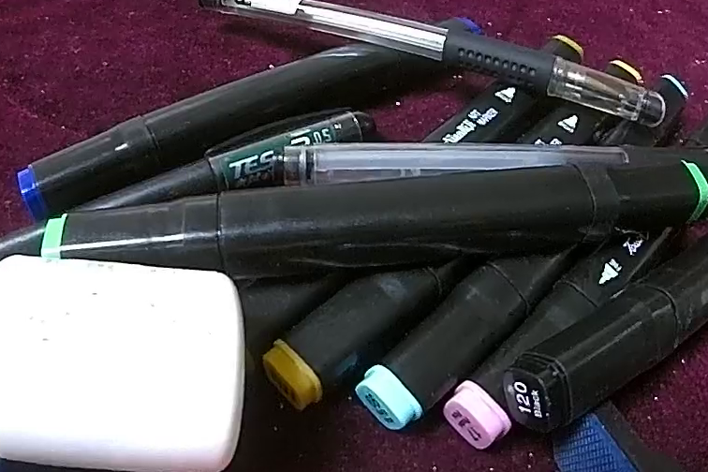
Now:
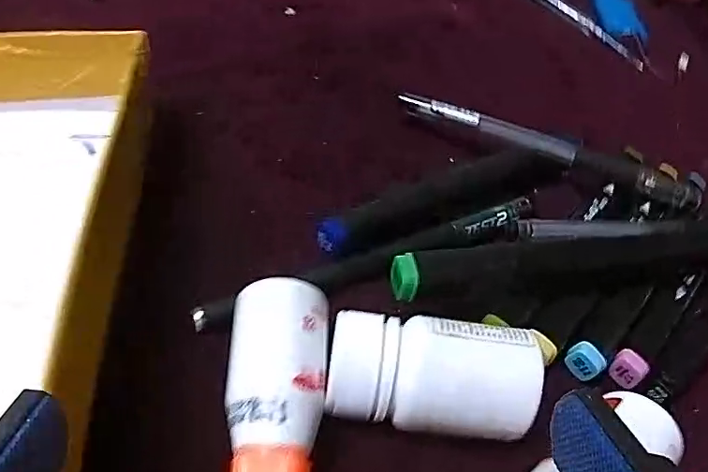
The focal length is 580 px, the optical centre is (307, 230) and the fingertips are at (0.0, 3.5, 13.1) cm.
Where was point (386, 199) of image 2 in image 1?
[115, 131]
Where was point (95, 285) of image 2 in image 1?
out of view
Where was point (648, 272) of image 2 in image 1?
[549, 232]
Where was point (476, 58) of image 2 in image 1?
out of view
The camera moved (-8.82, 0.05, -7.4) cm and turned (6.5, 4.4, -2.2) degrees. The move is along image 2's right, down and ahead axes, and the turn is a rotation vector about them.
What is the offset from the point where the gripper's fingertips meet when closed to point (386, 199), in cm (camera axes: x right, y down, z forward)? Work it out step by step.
Match in image 1: (115, 131)
Lens distortion: small
Corrected for the turn = (115, 131) rotated by (-6.5, -4.4, 2.2) degrees = (70, 188)
Shift in x = 70 - 386 = -316 px
Pixels from centre = 70 - 307 = -237 px
Depth = (focal length * move right - pixels from centre * move ahead) / shift = (580 * (-8.82) - (-237) * (-7.4)) / (-316) = (-5115.6 - 1753.8) / (-316) = -6869.4 / (-316) = 21.7 cm
Right of the camera = (x - centre x) * depth / focal length = (386 - 307) * 21.7 / 580 = 3.0 cm
Down from the camera = (y - centre y) * depth / focal length = (199 - 230) * 21.7 / 580 = -1.2 cm
Offset = (right, down, depth) - fingertips = (3.0, -1.2, 21.7) - (0.0, 3.5, 13.1) = (3.0, -4.7, 8.6) cm
Between the fingers? no
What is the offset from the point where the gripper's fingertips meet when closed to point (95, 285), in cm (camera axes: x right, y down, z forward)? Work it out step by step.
Match in image 1: out of view, so can't triangulate
Depth by eye: about 16.0 cm
Right of the camera: about -6.1 cm
Down from the camera: about 1.6 cm
Offset = (right, down, depth) - fingertips = (-6.1, 1.6, 16.0) - (0.0, 3.5, 13.1) = (-6.1, -1.9, 2.9) cm
Between the fingers? no
